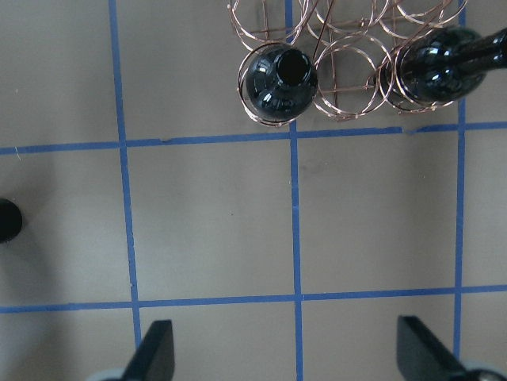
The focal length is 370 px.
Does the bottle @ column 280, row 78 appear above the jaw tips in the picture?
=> Yes.
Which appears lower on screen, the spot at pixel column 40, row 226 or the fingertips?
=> The fingertips.
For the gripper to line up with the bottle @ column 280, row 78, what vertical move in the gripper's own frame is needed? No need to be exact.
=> 5 inches up.
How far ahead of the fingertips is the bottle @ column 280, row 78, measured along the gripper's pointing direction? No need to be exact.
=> 5 inches.
